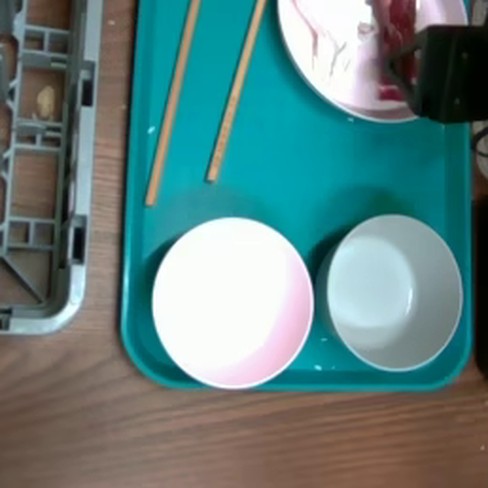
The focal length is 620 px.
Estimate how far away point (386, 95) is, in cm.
53.5
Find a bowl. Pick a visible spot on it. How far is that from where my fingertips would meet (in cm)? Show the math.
Where the fingertips would meet: pixel (198, 452), depth ~ 9.5 cm
Bowl: pixel (233, 307), depth ~ 46.3 cm
Forward = object depth - fingertip depth = 46.3 - 9.5 = 36.8 cm
Right of the fingertips ~ 2.2 cm
Down from the fingertips ~ 2.1 cm
Straight-line distance = sqrt(forward**2 + right**2 + down**2) = sqrt(36.8**2 + 2.2**2 + 2.1**2) = 36.9 cm
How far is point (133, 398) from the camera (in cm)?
45.9
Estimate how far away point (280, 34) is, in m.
0.522
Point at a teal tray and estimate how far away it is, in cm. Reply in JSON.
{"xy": [326, 169], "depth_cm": 52.0}
